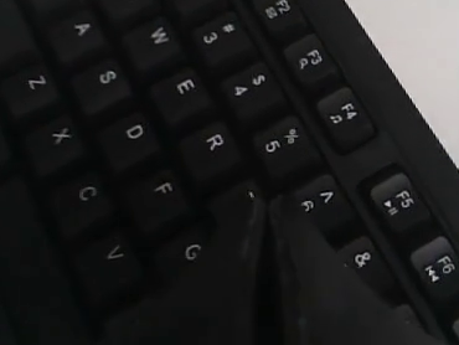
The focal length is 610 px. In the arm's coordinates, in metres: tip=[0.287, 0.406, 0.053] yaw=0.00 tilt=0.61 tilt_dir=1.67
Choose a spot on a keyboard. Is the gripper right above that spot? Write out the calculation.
Keyboard: at (147, 58)
Spot straight below the gripper: (270, 271)
Error right in the image ≈ -0.038 m
Error up in the image ≈ 0.060 m
Image right, in the arm's axes = (cos(yaw), sin(yaw)) = (cos(0.00), sin(0.00)) = (1.000, 0.000)
Image up, in the arm's axes = (-sin(yaw), cos(yaw)) = (0.000, 1.000)
Move = error right · image right + error up · image up = -0.038 · (1.000, 0.000) + 0.060 · (0.000, 1.000) = (-0.038, 0.060) m
Target = tip + move = (0.287, 0.406) + (-0.038, 0.060) = (0.249, 0.466) m
Length of the move = √((-0.038)² + 0.060²) = 0.071 m
Lined up (within 0.02 m)? 0.071 ≥ 0.02, so no
